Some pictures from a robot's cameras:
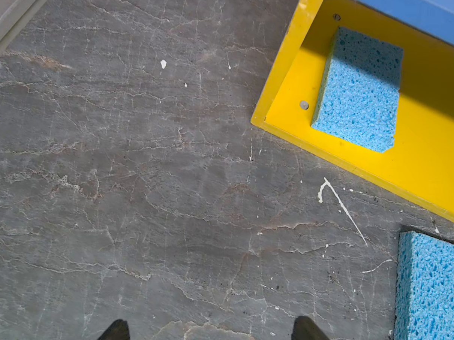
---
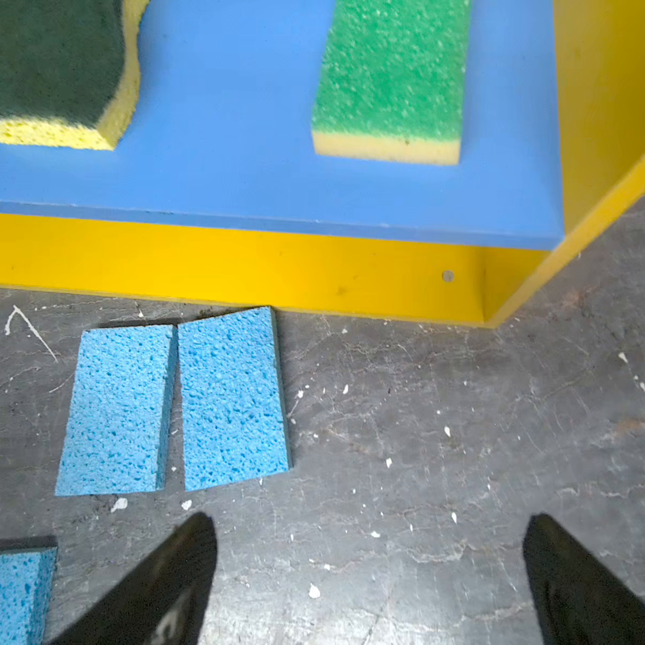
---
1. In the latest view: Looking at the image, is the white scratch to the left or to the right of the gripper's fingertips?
left
